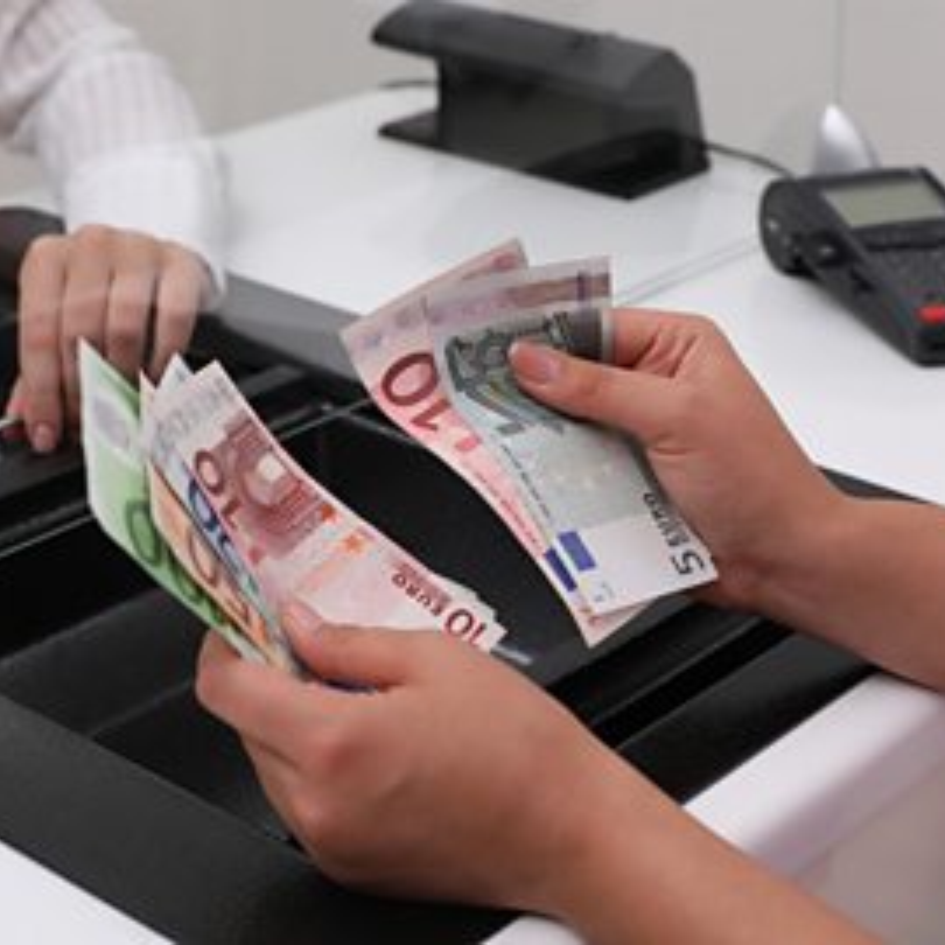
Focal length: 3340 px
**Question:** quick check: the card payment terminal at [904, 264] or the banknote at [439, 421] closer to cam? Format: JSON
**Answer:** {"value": "banknote"}

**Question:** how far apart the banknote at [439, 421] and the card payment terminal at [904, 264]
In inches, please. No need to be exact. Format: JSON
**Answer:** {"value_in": 14}

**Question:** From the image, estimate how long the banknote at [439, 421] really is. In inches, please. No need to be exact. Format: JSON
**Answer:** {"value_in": 5}

